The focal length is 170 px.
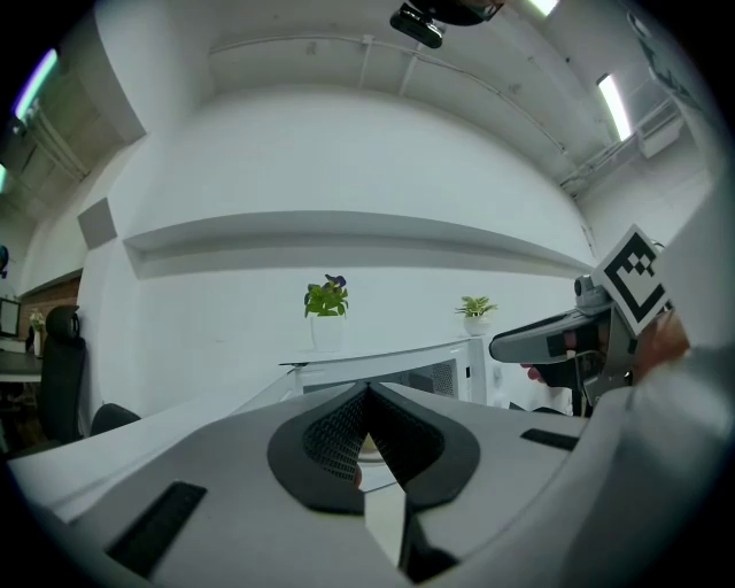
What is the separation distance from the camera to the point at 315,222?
2.108ft

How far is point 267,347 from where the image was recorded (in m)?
0.588

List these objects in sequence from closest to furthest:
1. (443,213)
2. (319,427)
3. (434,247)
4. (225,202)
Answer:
1. (319,427)
2. (225,202)
3. (443,213)
4. (434,247)

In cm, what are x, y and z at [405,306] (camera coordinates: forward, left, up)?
(73.9, -17.6, -4.8)

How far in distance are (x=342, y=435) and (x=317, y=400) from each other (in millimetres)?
23

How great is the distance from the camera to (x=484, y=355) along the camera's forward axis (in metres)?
0.293

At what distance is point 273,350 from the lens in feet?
1.935

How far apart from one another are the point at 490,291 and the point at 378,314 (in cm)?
69.8

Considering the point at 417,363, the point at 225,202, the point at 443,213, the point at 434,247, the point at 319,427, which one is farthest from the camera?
the point at 434,247

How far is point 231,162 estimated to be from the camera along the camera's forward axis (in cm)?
56.4

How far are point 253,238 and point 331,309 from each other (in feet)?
1.954

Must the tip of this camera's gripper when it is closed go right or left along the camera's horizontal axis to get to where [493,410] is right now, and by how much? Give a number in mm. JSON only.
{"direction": "right", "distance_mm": 51}

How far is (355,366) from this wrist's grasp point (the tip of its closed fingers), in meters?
0.142

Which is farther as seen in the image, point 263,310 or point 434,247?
point 434,247

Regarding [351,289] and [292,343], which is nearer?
[292,343]

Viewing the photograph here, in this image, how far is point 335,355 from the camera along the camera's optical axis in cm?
24.1

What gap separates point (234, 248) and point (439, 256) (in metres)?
0.970

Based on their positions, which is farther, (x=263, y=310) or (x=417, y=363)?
(x=263, y=310)

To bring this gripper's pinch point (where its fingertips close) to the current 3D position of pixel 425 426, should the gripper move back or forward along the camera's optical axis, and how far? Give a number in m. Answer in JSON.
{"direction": "back", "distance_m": 0.050}

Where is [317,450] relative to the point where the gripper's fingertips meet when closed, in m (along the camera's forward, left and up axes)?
(-0.052, 0.028, -0.013)

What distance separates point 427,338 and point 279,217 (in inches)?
30.72

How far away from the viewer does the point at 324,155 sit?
657mm

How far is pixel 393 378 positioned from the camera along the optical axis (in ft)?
1.646

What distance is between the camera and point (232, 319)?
1.904ft

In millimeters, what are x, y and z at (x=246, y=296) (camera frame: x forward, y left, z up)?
(612, 473, -7)

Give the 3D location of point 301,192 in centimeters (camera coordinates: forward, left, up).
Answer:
(58.4, 24.3, 39.2)

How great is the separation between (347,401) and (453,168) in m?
1.231
